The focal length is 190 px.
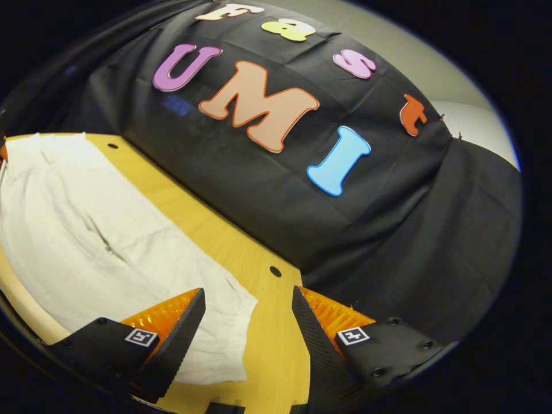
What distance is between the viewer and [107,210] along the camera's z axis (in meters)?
0.283

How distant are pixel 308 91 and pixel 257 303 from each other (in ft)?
2.655

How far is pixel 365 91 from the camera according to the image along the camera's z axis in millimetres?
580

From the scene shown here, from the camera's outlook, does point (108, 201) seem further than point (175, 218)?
No

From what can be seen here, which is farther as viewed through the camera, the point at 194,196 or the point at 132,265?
the point at 194,196

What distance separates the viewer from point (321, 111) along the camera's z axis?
59.2 centimetres

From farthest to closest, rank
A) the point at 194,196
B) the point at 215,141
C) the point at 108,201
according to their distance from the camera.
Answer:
the point at 194,196, the point at 215,141, the point at 108,201

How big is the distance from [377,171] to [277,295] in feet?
2.167

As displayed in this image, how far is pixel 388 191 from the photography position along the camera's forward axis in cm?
70.2

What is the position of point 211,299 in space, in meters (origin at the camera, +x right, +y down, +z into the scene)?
(-0.128, 0.224, 0.325)

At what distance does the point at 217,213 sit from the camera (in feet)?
2.403

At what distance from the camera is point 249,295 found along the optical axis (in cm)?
42.0

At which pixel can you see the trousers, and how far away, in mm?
[99,241], 222 mm

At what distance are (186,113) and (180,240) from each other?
0.552 meters

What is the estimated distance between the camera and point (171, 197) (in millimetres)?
585

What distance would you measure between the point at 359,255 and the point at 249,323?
0.601m

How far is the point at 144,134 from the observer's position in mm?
601

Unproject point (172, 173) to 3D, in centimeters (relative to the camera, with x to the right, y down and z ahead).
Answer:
(-43.5, -16.8, 68.0)
